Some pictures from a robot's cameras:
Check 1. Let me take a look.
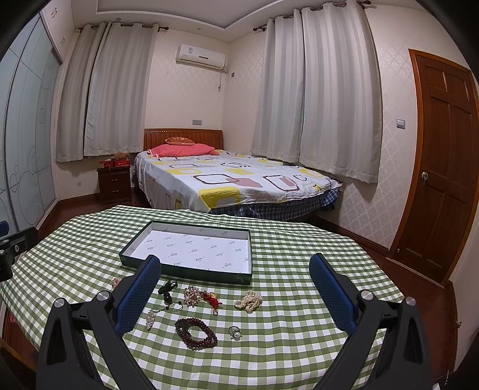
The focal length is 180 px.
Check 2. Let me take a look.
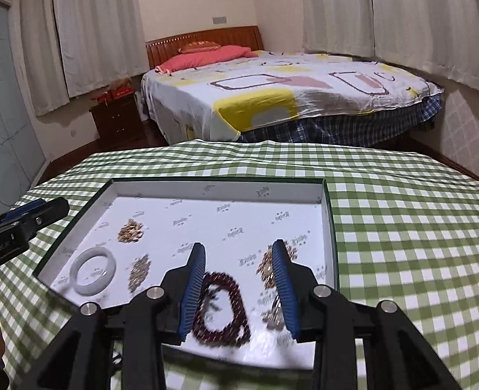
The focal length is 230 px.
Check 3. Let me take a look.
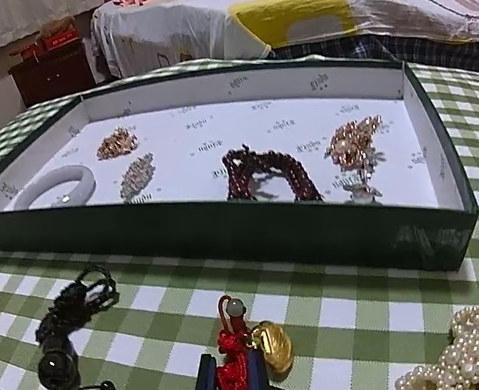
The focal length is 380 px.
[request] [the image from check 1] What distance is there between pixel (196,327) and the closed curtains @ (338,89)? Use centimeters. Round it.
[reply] Around 197 cm, point to point.
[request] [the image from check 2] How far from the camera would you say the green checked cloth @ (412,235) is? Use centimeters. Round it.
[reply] It's about 21 cm away.
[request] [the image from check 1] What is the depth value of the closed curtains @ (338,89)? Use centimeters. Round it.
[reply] About 127 cm from the camera.
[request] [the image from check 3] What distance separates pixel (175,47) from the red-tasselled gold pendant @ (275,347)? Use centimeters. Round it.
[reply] That's roughly 78 cm.
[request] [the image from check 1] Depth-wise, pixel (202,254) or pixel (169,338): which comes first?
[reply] The closer one is pixel (169,338).
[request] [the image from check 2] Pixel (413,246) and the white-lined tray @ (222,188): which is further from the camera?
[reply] It would be the white-lined tray @ (222,188).
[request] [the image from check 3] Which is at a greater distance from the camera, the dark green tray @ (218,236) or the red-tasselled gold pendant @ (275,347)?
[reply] I'd go with the dark green tray.
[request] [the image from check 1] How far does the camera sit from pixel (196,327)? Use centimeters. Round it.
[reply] Maybe 27 cm.
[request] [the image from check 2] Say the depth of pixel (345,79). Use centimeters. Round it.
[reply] It's about 75 cm away.
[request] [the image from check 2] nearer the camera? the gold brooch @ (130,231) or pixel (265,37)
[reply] That would be the gold brooch @ (130,231).
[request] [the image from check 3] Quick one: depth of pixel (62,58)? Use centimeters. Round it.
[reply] Maybe 192 cm.
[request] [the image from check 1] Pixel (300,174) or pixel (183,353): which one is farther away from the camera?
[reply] Pixel (300,174), I'd say.
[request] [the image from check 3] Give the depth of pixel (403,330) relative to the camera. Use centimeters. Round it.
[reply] 13 cm, roughly.
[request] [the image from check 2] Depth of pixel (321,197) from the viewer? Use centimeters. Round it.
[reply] Roughly 27 cm.
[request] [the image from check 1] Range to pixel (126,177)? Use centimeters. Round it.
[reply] 208 cm or so.
